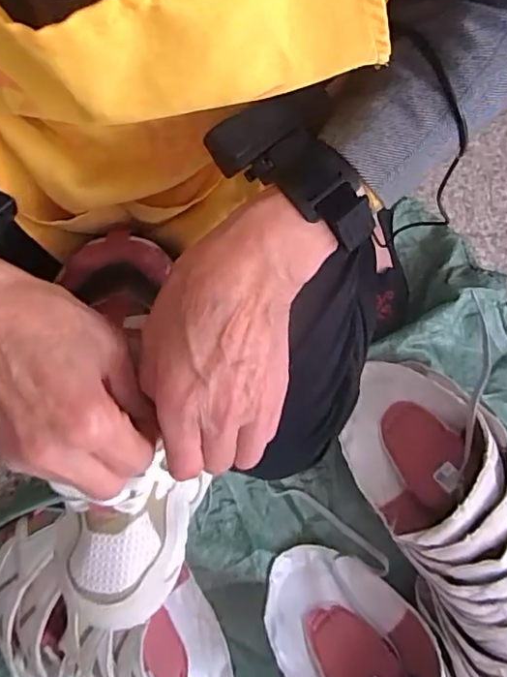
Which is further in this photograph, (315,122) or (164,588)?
(164,588)

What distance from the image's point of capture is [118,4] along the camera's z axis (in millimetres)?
143

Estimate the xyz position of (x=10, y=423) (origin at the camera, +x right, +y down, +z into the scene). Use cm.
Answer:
(-11.6, 3.7, 28.8)

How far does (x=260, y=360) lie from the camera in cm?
29.5

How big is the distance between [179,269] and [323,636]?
0.554 meters

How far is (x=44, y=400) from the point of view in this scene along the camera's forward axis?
281 millimetres

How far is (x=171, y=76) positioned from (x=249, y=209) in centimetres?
9.3

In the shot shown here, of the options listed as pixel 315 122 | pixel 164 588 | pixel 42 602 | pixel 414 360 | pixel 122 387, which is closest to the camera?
pixel 315 122

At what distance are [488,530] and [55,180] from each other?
0.527 metres

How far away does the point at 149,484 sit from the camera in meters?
0.371

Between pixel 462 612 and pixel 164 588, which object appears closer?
pixel 164 588

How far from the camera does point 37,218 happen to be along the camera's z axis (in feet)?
1.133

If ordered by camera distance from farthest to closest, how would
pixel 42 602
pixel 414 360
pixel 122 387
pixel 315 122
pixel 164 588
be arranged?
pixel 414 360 > pixel 42 602 > pixel 164 588 > pixel 122 387 > pixel 315 122

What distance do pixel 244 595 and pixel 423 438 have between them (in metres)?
0.277

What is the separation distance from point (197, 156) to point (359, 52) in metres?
0.134

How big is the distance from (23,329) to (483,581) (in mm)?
521

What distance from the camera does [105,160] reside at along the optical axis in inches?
12.65

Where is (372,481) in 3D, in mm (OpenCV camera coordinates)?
(135, 150, 667)

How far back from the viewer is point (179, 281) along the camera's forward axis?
28.8 cm

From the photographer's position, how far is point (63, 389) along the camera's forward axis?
0.923 ft

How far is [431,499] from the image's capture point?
2.149 ft

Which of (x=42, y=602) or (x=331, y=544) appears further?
(x=331, y=544)

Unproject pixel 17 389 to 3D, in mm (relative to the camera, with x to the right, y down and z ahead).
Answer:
(-111, 20, 281)
